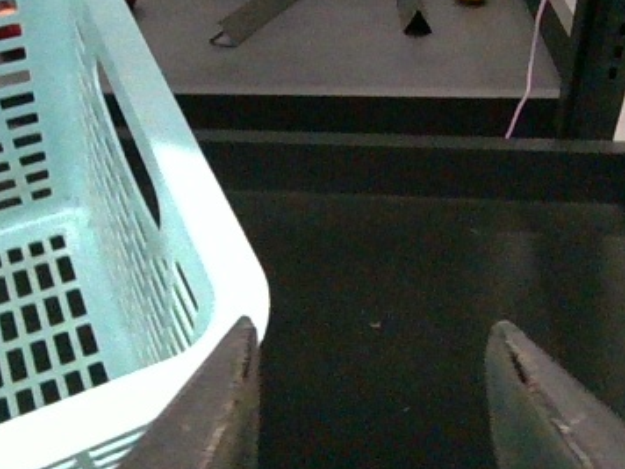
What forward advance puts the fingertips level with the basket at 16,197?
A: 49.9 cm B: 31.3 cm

B

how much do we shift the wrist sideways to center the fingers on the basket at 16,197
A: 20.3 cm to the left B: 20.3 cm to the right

A

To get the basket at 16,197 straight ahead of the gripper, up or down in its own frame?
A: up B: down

B

